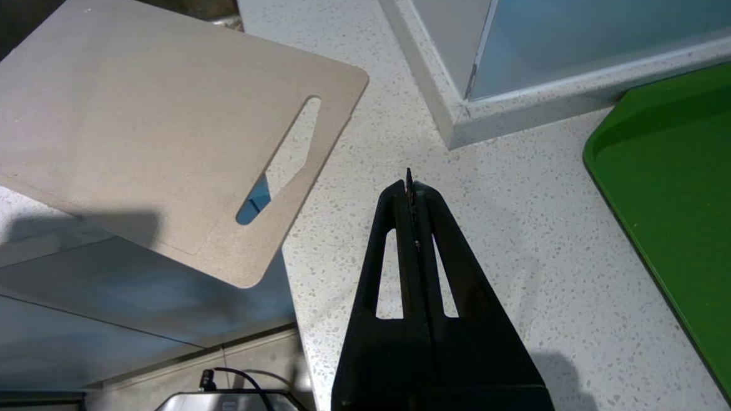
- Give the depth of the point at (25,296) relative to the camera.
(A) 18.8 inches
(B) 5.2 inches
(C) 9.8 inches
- A
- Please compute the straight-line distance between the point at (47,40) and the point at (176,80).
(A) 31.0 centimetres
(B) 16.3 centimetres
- B
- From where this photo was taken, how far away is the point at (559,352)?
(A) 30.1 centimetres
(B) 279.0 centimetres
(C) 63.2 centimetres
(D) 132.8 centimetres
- A
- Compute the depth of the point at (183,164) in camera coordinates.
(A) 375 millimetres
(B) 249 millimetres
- A
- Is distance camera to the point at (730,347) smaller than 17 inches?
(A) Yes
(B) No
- A
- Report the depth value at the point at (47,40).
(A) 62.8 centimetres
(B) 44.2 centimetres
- B
